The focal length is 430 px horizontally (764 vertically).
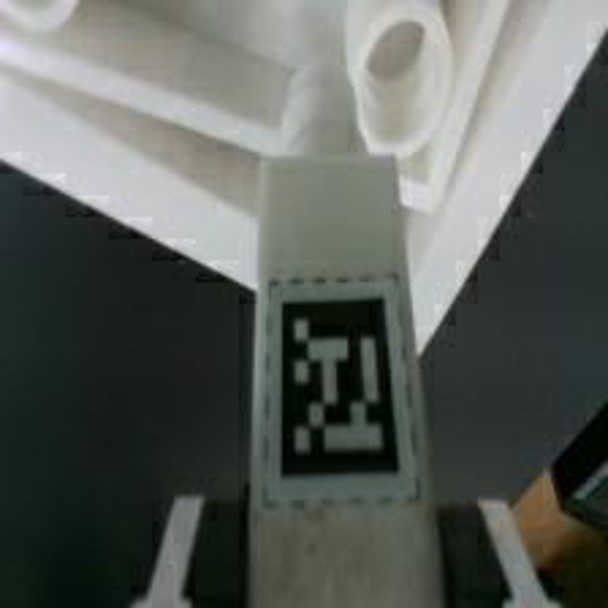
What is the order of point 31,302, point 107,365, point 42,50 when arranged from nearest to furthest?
point 42,50, point 31,302, point 107,365

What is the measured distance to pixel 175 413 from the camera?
0.254 m

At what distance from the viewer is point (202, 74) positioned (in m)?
0.151

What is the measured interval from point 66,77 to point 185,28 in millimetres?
41

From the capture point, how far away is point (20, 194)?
0.618ft

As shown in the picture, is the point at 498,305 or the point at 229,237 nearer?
the point at 229,237

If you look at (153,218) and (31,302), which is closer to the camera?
(153,218)

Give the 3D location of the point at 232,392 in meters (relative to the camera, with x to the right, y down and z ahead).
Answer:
(-0.044, 0.030, 0.247)

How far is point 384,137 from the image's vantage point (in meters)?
0.160

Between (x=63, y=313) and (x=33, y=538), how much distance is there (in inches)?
5.77

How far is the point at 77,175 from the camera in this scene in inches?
5.99

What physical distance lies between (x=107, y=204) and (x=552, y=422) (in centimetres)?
25.8

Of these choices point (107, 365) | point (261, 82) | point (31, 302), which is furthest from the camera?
point (107, 365)

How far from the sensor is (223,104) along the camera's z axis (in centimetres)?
14.8

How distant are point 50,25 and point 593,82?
0.653ft

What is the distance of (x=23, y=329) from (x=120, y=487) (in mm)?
90

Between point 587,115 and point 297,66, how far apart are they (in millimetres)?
123

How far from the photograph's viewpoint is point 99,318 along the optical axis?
22.1 centimetres

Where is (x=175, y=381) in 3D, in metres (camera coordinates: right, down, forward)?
(-0.075, 0.026, 0.243)

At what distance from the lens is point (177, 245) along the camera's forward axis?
6.47 inches

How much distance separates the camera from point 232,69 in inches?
6.16

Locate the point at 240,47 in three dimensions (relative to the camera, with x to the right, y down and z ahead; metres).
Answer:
(-0.026, -0.053, 0.162)

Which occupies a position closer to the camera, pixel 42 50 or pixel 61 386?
pixel 42 50
